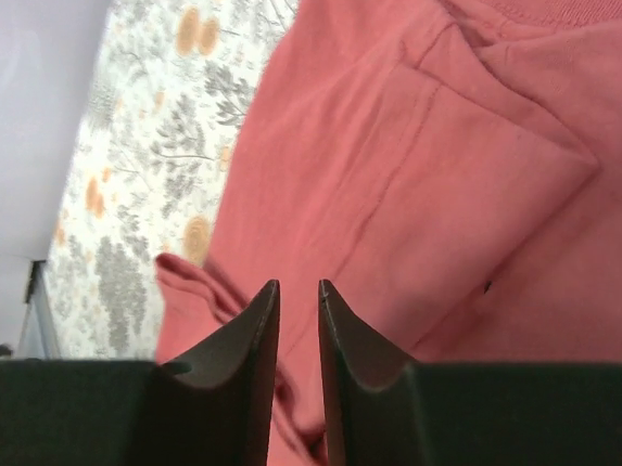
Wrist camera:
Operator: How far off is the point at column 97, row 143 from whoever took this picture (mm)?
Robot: 519 millimeters
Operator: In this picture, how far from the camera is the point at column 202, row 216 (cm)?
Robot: 31.5 centimeters
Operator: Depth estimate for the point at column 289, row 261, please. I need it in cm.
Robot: 22.9 centimeters
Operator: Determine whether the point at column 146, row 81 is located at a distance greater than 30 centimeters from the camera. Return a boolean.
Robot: True
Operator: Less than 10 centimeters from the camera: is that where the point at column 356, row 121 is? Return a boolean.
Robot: False
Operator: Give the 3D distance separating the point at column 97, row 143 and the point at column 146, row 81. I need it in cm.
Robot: 14.9 centimeters
